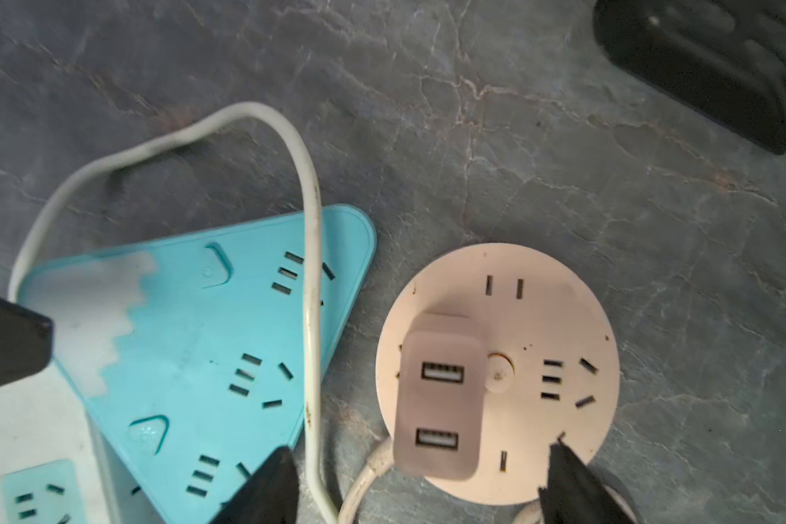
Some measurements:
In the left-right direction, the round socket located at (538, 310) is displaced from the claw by 5.0 cm right.
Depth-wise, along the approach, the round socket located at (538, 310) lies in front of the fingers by 7.2 cm.
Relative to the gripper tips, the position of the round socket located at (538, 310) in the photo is higher.
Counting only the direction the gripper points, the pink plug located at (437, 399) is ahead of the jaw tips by 2.2 cm.
